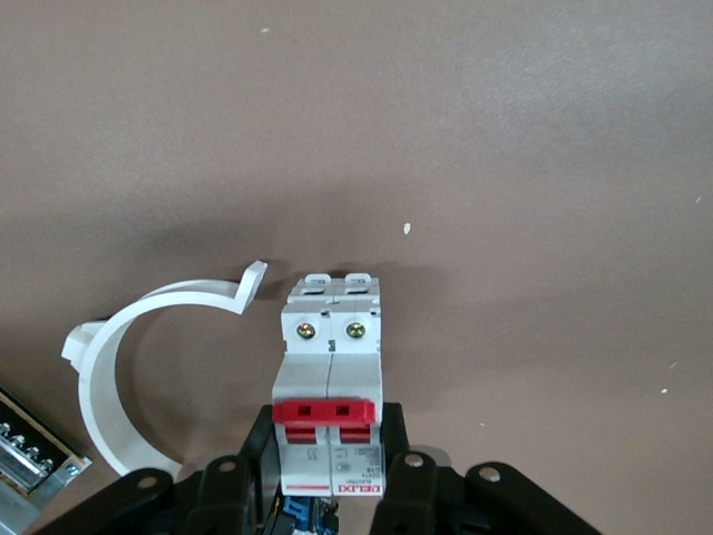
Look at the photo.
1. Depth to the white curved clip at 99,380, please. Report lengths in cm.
21.6 centimeters.
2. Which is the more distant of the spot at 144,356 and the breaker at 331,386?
The spot at 144,356.
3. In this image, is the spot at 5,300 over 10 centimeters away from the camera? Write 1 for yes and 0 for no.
1
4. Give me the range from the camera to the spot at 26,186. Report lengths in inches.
8.0 inches.
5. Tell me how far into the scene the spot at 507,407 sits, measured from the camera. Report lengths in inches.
8.9 inches.
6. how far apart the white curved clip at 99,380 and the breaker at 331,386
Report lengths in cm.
14.5 centimeters.
